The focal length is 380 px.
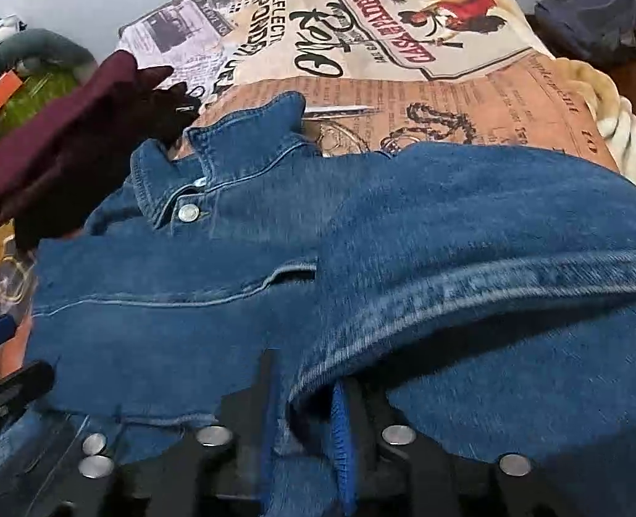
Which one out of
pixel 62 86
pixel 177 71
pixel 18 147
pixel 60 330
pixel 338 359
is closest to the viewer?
pixel 338 359

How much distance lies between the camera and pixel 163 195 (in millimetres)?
324

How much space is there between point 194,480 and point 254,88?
1.380 ft

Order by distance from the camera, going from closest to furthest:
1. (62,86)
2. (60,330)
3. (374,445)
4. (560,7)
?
(374,445)
(60,330)
(560,7)
(62,86)

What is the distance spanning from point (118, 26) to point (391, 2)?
1.392m

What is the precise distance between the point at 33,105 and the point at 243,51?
1.347 meters

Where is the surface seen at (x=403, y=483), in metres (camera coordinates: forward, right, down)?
(0.068, 0.018, 0.046)

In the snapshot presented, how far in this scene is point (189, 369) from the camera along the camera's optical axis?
8.23 inches

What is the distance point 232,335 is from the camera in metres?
0.215

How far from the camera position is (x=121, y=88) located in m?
0.335

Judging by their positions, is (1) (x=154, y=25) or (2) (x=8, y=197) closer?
(2) (x=8, y=197)

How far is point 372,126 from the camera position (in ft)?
1.142

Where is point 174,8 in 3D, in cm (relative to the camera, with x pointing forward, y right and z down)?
(63.3, -29.2, -52.9)

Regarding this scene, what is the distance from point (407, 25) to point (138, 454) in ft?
1.972

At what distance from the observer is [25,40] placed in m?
1.061

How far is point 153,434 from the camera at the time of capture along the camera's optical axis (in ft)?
0.625

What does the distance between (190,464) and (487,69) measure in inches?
18.14

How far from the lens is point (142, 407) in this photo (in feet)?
0.658

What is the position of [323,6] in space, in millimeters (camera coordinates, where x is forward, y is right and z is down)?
(545, 15, -427)

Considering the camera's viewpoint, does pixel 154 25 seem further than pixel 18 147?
Yes

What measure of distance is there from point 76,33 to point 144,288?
1.752 m

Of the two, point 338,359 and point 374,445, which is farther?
point 338,359

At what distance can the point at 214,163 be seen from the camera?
0.328 meters
